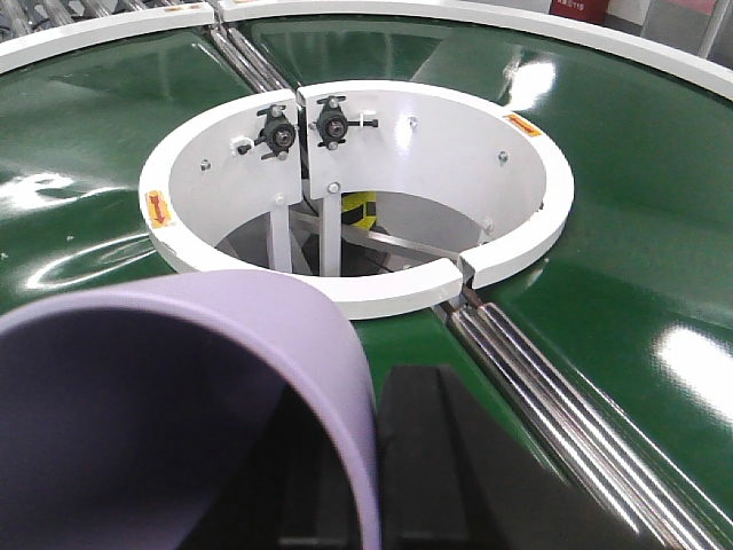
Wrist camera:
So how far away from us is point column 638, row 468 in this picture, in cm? 53.1 cm
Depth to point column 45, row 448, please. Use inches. 4.9 in
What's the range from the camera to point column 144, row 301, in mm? 93 mm
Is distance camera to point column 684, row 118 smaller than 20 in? No
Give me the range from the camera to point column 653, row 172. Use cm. 93.2 cm
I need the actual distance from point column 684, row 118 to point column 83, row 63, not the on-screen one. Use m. 1.201 m
